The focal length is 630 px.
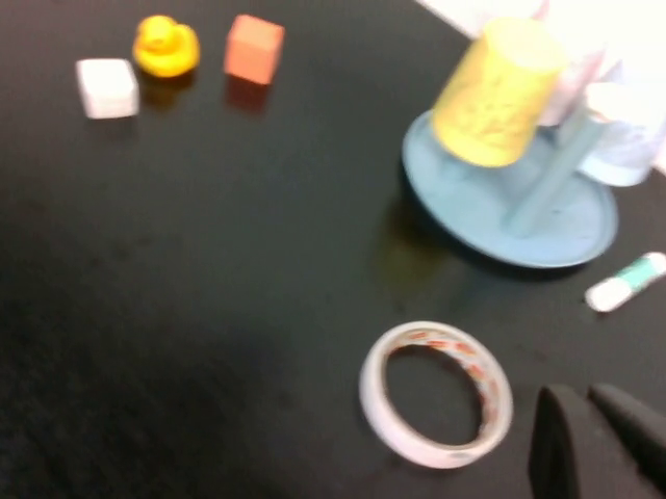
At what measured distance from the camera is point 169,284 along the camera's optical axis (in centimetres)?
39.6

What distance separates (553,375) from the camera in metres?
0.429

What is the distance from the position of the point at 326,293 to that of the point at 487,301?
0.393 ft

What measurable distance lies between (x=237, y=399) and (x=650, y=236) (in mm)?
383

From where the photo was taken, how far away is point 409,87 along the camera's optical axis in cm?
57.1

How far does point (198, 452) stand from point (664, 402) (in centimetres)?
31.9

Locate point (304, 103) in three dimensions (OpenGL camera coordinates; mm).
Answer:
(-17, 128, -523)

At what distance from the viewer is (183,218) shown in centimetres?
42.7

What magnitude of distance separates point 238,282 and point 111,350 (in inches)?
3.50

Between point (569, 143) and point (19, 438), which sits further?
point (569, 143)

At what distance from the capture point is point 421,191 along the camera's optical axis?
491mm

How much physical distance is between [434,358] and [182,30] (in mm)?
320

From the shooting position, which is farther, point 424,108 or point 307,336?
point 424,108

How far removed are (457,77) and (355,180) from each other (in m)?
0.107

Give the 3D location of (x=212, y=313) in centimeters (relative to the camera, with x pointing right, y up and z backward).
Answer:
(-7.0, -3.5, -39.1)

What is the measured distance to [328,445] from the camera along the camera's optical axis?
0.362 metres

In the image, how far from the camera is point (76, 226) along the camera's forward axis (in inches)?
15.87

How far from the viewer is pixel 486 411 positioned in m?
0.396

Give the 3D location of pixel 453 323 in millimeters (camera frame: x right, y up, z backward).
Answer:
(89, -46, -433)

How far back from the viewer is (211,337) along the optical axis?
1.255 ft
